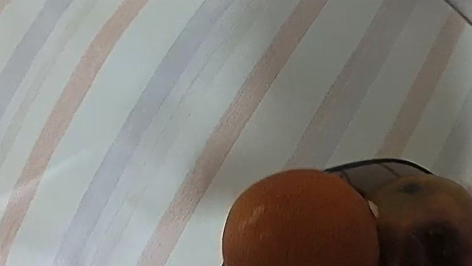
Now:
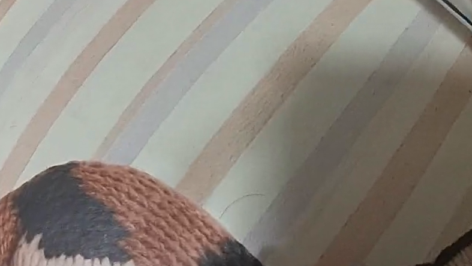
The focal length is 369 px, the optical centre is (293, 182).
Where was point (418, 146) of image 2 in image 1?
out of view
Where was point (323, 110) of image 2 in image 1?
out of view
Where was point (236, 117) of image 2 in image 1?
out of view
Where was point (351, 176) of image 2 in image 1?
out of view
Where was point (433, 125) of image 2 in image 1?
out of view
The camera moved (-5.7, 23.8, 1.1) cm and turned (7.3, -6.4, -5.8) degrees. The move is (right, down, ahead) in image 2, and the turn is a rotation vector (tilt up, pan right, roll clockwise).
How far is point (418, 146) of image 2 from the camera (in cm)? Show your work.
In image 1: out of view, so can't triangulate
Estimated depth ≈ 15.4 cm
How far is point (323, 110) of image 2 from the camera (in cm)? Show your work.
In image 1: out of view, so can't triangulate
Estimated depth ≈ 15.2 cm
